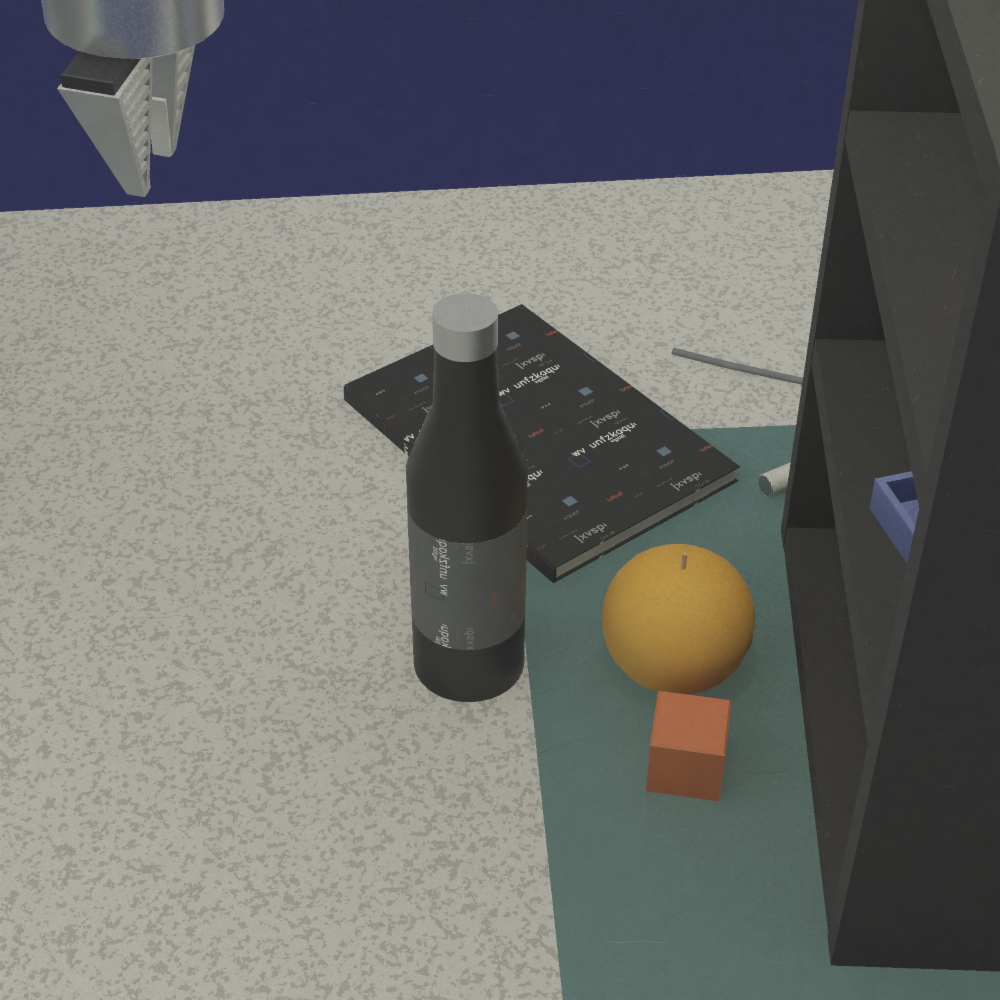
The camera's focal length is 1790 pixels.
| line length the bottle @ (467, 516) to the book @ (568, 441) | 0.241 meters |
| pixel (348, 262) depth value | 1.252 meters |
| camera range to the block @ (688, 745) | 0.876 meters |
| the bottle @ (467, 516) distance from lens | 0.858 meters |
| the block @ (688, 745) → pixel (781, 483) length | 0.239 meters |
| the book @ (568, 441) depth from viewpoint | 1.088 meters |
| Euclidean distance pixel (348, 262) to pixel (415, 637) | 0.397 meters |
